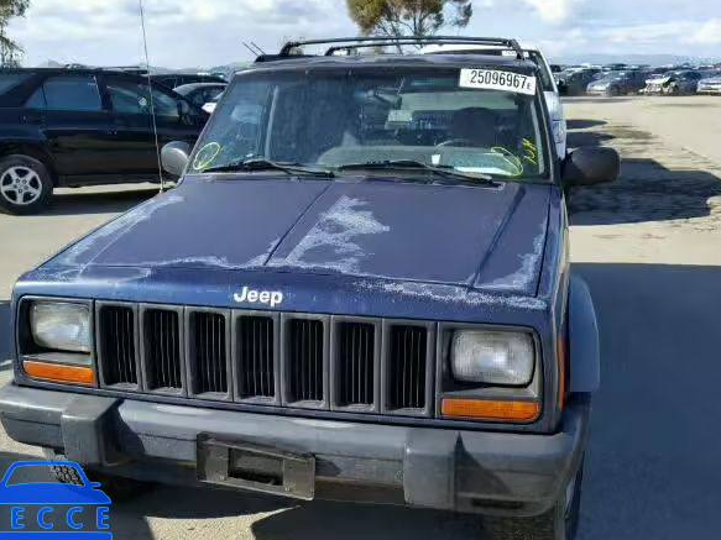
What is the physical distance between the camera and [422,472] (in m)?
2.48

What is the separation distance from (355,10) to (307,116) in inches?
1594

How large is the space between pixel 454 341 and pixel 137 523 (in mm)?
1692

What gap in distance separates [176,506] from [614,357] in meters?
2.93

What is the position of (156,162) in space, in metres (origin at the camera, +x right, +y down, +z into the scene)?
(-2.75, -1.45, 11.21)

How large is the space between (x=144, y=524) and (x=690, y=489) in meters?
2.34

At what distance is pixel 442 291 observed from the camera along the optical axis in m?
2.57

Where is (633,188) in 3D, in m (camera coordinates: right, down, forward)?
(3.97, -1.18, 12.10)

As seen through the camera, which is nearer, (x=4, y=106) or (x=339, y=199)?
(x=339, y=199)

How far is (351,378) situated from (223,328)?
447mm

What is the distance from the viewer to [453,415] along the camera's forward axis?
8.45ft

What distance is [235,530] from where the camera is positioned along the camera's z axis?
336 cm

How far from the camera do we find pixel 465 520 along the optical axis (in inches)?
134

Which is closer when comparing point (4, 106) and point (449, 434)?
point (449, 434)

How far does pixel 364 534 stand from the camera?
3.33 metres

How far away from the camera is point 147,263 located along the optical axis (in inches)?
112

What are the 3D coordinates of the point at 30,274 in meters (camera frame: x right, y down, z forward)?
(-1.17, 0.02, 2.93)

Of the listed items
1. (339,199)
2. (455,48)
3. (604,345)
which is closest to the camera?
(339,199)

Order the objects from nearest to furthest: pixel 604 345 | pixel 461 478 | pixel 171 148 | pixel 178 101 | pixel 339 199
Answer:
pixel 461 478 < pixel 339 199 < pixel 171 148 < pixel 604 345 < pixel 178 101

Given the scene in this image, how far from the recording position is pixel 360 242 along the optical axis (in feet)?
9.68

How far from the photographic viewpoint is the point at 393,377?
2585 mm

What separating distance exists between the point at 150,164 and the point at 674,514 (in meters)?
9.02

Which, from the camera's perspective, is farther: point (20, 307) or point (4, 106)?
point (4, 106)
